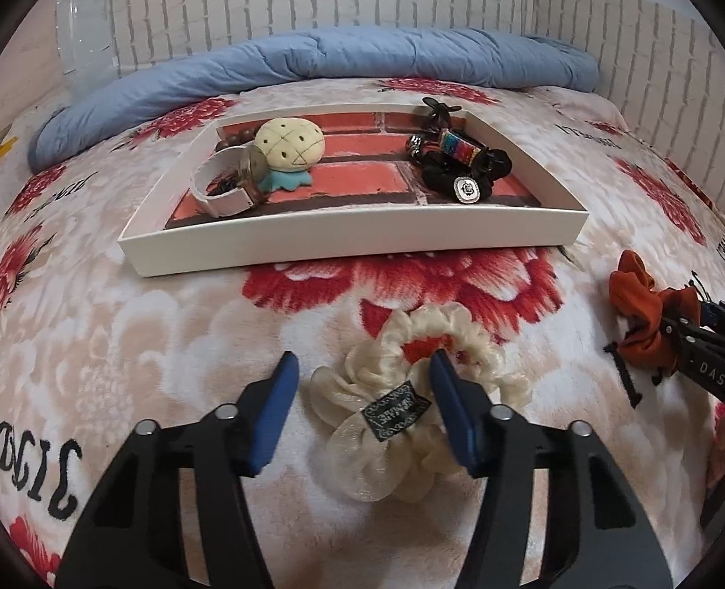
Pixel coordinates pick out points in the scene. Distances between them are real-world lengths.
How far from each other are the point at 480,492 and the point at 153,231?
0.252 meters

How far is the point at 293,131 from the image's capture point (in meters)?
0.205

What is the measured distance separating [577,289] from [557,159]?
249 mm

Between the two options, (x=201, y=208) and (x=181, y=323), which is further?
(x=201, y=208)

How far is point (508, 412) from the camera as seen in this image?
0.074 m

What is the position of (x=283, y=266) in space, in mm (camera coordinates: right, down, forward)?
(-47, -17, 168)

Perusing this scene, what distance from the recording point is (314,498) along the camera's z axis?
91 mm

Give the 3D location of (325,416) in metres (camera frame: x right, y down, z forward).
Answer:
(-0.015, 0.050, 0.109)

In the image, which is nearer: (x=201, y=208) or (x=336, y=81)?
(x=201, y=208)

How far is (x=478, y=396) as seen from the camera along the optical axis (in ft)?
0.278

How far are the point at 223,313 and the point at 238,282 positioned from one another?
0.023 m

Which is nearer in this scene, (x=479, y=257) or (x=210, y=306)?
(x=210, y=306)

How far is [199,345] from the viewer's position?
131 millimetres

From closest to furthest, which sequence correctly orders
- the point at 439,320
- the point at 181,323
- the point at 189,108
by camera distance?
the point at 439,320
the point at 181,323
the point at 189,108

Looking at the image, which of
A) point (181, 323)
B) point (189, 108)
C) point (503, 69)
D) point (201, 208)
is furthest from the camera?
point (503, 69)

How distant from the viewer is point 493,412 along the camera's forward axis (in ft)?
0.246

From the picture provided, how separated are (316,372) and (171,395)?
76 millimetres

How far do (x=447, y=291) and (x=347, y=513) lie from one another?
0.406ft

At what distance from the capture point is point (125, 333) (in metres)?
0.130

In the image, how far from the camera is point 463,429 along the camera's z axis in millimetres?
74

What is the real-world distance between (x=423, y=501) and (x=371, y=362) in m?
0.062

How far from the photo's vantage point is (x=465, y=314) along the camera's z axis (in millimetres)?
121

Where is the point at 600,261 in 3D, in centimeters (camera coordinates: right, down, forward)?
(20.2, -2.6, 18.3)
